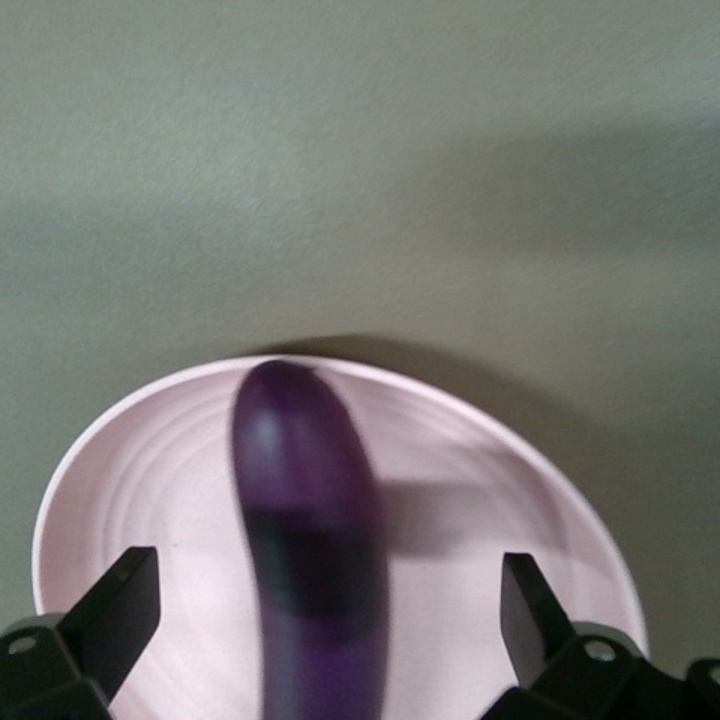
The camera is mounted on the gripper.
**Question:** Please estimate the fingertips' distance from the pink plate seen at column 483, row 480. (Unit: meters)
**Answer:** Distance is 0.053 meters.

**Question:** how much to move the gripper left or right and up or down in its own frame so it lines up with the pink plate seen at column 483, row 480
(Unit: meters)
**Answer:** The gripper should go 0.044 meters to the right and 0.029 meters up.

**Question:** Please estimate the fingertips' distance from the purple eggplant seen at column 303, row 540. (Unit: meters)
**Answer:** Distance is 0.036 meters.

